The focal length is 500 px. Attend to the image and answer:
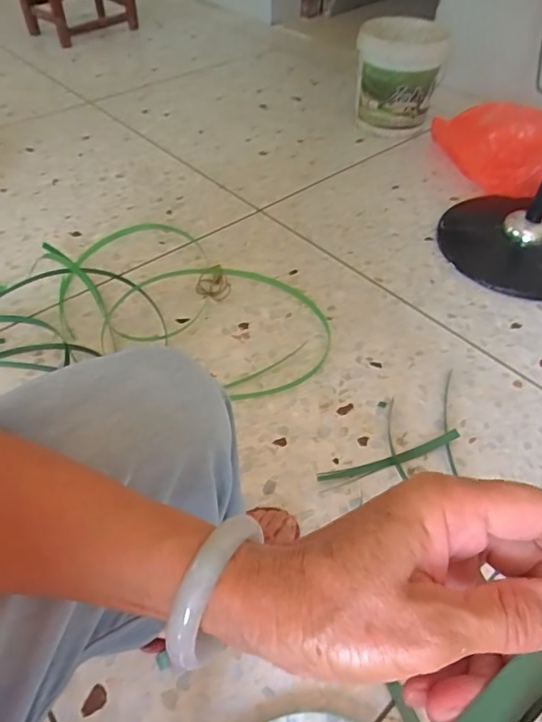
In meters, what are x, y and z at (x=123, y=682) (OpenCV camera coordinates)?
(-0.177, 0.386, 0.599)

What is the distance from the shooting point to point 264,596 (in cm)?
17.4

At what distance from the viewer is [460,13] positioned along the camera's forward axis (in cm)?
131.5

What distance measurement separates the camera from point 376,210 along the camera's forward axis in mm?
1249

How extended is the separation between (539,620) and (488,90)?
1.638m

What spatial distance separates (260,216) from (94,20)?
1.633 metres

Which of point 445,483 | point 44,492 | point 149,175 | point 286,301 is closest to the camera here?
point 445,483

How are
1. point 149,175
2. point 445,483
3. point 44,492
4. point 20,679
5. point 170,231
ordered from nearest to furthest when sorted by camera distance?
1. point 445,483
2. point 44,492
3. point 20,679
4. point 170,231
5. point 149,175

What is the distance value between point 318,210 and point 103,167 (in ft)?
2.059

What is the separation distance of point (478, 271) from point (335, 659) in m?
1.094

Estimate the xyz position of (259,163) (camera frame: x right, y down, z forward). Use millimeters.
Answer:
(-34, -557, 1412)

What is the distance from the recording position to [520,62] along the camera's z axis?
1390mm

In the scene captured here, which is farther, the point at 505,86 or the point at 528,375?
the point at 505,86

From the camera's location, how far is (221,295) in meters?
1.050

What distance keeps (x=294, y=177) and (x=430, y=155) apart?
16.11 inches

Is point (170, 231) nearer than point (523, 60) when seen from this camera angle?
Yes

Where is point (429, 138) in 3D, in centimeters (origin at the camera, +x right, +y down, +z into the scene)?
(48.5, -68.5, 153.5)

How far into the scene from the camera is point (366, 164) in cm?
142.2

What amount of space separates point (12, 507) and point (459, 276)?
1072 millimetres

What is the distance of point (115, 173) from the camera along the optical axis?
1.386m

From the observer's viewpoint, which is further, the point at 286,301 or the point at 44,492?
the point at 286,301

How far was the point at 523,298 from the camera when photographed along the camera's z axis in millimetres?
1063

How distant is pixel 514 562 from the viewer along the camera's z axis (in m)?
0.189
